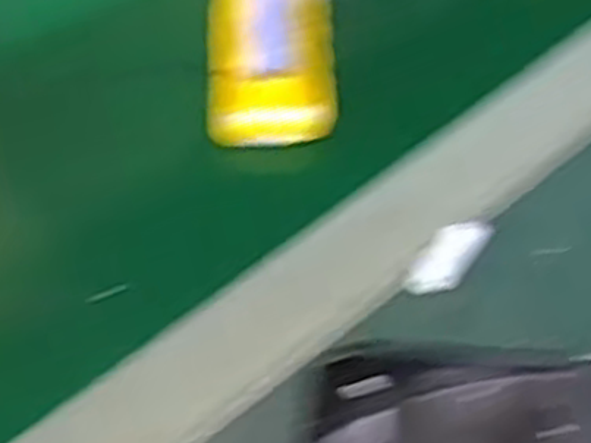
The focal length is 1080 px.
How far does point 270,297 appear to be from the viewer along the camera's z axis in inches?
16.87

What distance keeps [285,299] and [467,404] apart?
0.182 metres

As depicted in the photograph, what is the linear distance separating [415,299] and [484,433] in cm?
18.8

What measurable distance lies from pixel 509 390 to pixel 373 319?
0.579 ft

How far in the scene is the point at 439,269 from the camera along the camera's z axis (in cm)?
44.0

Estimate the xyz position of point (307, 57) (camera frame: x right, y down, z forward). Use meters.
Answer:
(0.005, -0.075, 0.491)

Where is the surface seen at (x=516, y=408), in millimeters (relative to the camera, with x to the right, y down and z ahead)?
(50, 42, 247)

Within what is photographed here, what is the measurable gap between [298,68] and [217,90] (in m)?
0.038

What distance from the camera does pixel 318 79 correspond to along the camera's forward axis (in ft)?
1.596

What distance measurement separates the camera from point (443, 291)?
43.6 centimetres

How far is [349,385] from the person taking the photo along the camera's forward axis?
258 millimetres

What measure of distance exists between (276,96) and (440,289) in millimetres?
115

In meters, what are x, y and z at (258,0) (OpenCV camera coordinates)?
(-0.018, -0.107, 0.514)

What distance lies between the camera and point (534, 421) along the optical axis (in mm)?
245

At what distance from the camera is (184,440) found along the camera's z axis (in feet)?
1.287

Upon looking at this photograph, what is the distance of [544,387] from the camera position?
0.249 m

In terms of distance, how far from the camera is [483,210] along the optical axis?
0.459 m
